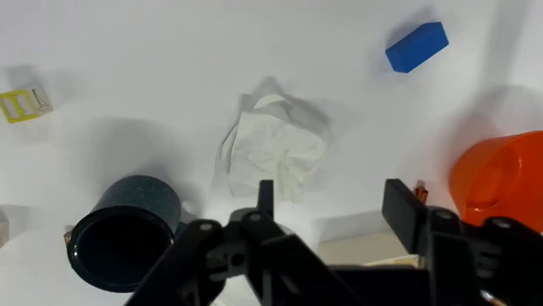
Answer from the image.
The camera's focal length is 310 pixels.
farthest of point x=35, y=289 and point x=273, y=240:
point x=35, y=289
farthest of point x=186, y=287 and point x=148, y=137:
point x=148, y=137
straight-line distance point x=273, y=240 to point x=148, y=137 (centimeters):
31.5
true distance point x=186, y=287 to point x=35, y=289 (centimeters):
46.0
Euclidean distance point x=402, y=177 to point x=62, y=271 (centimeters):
48.7
